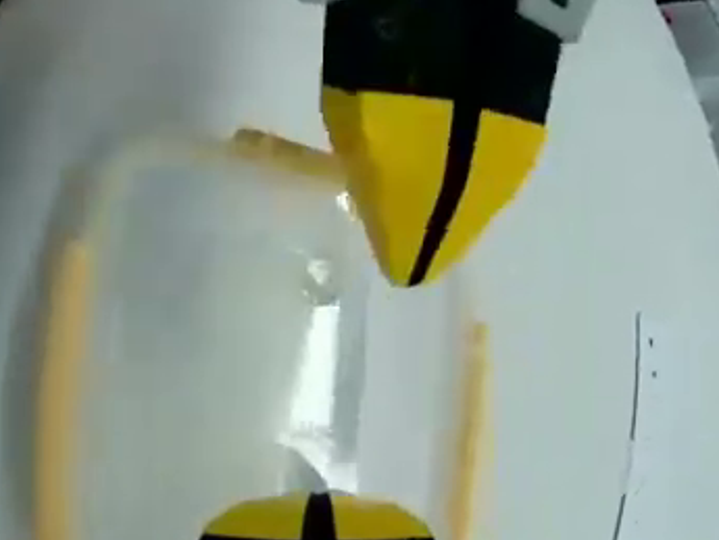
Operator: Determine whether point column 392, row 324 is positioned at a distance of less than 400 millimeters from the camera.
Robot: yep
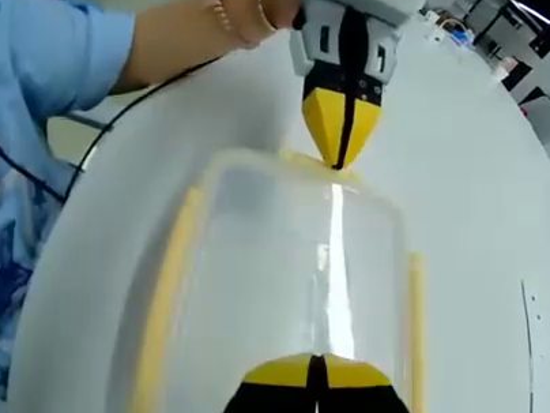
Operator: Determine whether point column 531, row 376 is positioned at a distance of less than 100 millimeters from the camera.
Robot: nope
